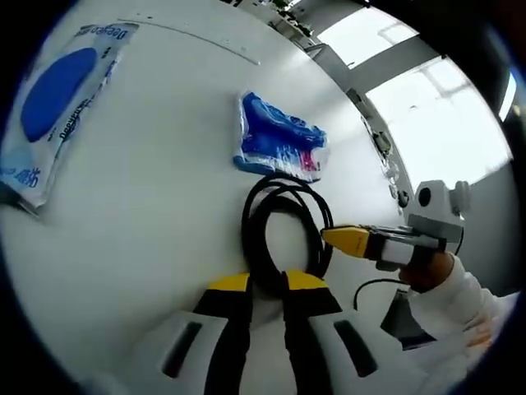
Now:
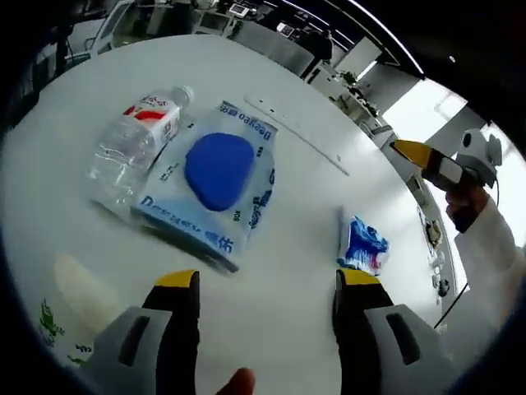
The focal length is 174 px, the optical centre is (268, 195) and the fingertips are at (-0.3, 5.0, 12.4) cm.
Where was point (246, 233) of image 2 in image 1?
[55, 151]
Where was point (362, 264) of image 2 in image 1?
[285, 164]
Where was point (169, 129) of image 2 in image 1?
out of view
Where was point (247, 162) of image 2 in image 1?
[85, 68]
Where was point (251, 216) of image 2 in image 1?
[66, 125]
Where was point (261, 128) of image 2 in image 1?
[116, 30]
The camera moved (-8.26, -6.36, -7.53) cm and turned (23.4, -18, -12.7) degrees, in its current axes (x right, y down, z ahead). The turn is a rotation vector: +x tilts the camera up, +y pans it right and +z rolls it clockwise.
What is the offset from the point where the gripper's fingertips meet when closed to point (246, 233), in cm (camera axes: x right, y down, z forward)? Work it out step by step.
Same point in image 1: (55, 151)
Lens distortion: too large to triangulate
Depth by eye ≈ 16.5 cm
Right of the camera = (x − centre x) × depth ÷ focal length = (246 − 268) × 16.5 ÷ 174 = -2.1 cm
Down from the camera = (y − centre y) × depth ÷ focal length = (233 − 195) × 16.5 ÷ 174 = 3.6 cm
From the fingertips = (right, down, depth) − fingertips = (-2.1, 3.6, 16.5) − (-0.3, 5.0, 12.4) = (-1.8, -1.4, 4.1) cm
Between the fingers? no
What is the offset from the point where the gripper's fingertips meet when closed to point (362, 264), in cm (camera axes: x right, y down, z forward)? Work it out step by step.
Same point in image 1: (285, 164)
Lens distortion: too large to triangulate
Depth by eye ≈ 24.1 cm
Right of the camera ≈ 15.7 cm
Down from the camera ≈ 11.4 cm
From the fingertips = (right, down, depth) − fingertips = (15.7, 11.4, 24.1) − (-0.3, 5.0, 12.4) = (16.0, 6.4, 11.7) cm
Between the fingers? no
